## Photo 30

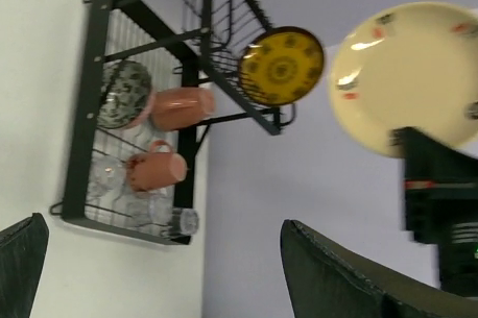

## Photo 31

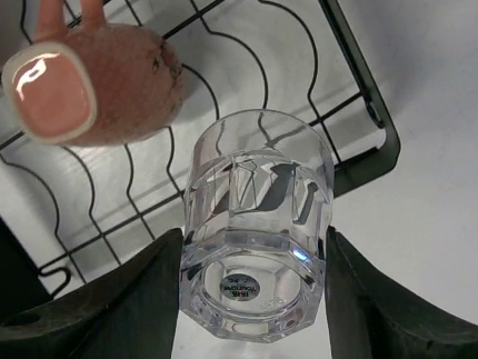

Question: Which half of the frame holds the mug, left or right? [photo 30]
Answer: Left.

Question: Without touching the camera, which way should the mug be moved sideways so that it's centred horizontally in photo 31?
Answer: Right.

